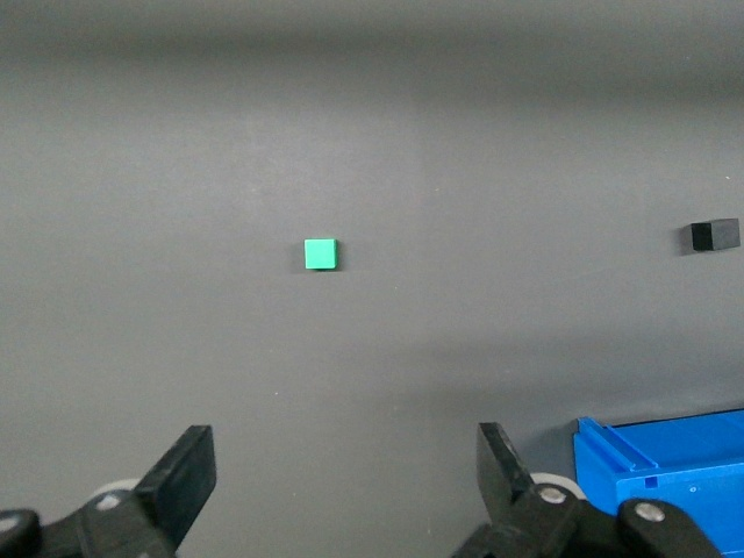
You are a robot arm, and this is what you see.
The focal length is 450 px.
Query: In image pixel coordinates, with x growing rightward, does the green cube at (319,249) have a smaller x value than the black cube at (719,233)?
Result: yes
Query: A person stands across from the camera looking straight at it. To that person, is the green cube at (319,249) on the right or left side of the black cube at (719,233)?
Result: right
